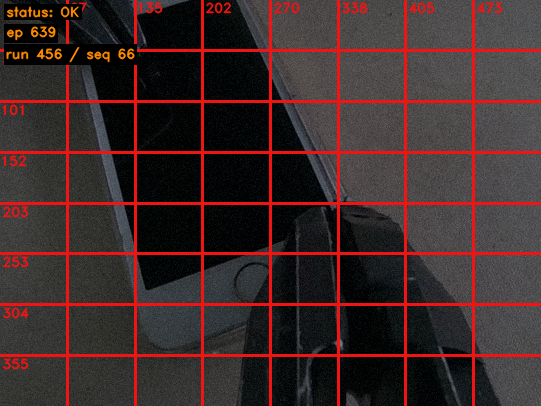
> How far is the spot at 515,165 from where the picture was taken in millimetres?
106mm
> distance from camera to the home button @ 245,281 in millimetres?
97mm
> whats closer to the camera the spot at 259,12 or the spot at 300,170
The spot at 300,170
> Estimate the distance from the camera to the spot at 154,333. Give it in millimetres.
93mm
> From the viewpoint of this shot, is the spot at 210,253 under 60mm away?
No
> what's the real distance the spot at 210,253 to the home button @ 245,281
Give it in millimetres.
11mm
